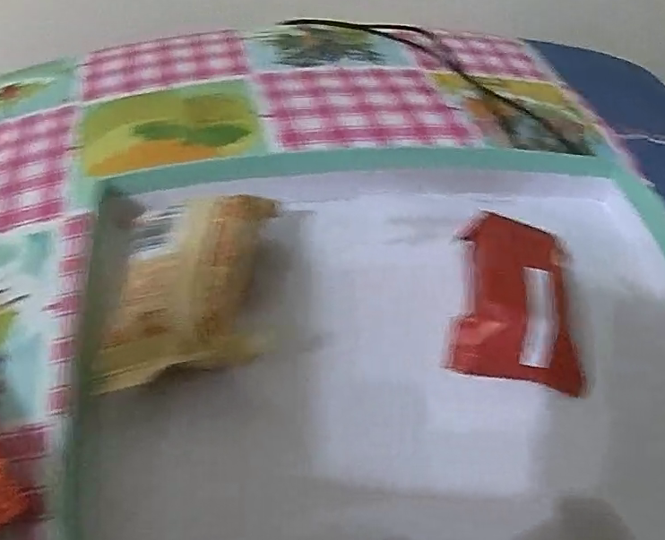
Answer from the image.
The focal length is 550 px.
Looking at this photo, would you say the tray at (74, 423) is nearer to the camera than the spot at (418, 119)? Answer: Yes.
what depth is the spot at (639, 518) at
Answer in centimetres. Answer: 18.5 centimetres.
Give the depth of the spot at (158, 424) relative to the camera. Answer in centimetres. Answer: 19.7 centimetres.
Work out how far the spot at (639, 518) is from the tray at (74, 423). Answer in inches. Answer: 8.8 inches.
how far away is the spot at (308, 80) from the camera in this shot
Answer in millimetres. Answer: 378 millimetres.
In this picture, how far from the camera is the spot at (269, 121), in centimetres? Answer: 33.8 centimetres.
